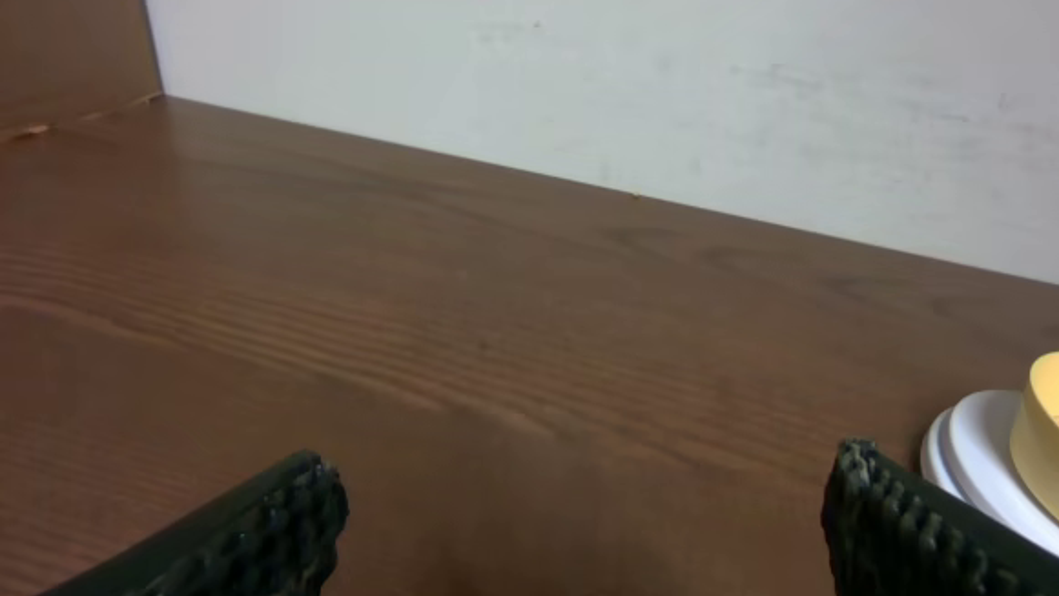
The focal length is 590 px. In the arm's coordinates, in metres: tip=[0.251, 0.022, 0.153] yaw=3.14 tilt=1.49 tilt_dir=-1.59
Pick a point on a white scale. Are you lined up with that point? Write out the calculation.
White scale: at (966, 460)
Where the gripper would land if it went straight down: below the image
Offset right in the image ≈ 0.226 m
Offset up in the image ≈ 0.150 m
Image right, in the arm's axes = (cos(yaw), sin(yaw)) = (cos(3.14), sin(3.14)) = (-1.000, 0.002)
Image up, in the arm's axes = (-sin(yaw), cos(yaw)) = (-0.002, -1.000)
Move = offset right * image right + offset up * image up = 0.226 * (-1.000, 0.002) + 0.150 * (-0.002, -1.000) = (-0.226, -0.150) m
Target = tip + move = (0.251, 0.022) + (-0.226, -0.150) = (0.025, -0.128) m
Distance to move = sqrt((-0.226)^2 + (-0.150)^2) = 0.271 m
Lined up (within 0.02 m)? 0.271 >= 0.02, so no
